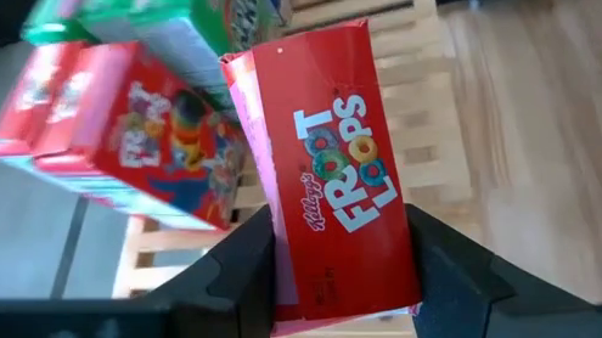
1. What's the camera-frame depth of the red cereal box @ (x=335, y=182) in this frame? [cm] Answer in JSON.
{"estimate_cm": 8.8}
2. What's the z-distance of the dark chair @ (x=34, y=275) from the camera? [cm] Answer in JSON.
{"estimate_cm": null}
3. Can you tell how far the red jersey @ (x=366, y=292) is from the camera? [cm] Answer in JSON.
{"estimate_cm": null}
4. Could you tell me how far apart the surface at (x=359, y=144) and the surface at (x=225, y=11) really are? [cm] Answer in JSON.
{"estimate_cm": 17.5}
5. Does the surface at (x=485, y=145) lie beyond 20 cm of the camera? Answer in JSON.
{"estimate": true}
